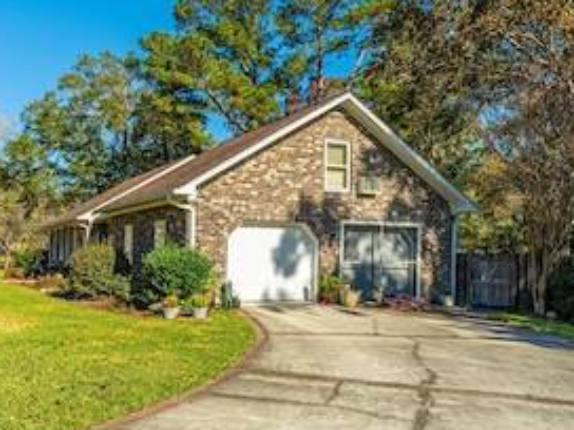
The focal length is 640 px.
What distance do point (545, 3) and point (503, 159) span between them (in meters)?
4.50

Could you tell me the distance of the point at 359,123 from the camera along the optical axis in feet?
60.3

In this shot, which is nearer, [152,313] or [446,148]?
[152,313]

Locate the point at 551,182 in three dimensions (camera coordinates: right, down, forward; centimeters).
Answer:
(676, -95, 1818)

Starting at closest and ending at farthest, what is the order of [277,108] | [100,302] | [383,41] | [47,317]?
1. [47,317]
2. [100,302]
3. [383,41]
4. [277,108]

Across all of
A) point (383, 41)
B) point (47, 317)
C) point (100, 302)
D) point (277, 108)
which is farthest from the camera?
point (277, 108)

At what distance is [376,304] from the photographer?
694 inches

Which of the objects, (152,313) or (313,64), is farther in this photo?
(313,64)

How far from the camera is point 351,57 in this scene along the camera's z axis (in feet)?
109

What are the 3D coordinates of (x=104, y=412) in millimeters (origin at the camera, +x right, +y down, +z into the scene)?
(-1884, 2006, 6455)

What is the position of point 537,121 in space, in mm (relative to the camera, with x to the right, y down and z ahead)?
(6468, -2576, 18194)

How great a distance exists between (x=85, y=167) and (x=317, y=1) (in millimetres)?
15891

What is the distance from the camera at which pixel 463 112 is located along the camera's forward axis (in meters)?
24.3

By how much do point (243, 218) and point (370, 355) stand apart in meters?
6.97

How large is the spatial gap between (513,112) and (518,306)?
5660mm

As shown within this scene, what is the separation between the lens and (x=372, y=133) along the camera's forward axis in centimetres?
1848

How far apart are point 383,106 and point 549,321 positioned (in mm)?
14184

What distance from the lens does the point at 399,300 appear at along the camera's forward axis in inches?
697

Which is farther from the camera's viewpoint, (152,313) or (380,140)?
(380,140)

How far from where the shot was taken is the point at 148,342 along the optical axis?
1073 centimetres

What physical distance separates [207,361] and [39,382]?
255 cm

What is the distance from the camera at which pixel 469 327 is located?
1467cm

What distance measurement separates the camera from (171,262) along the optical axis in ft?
47.1
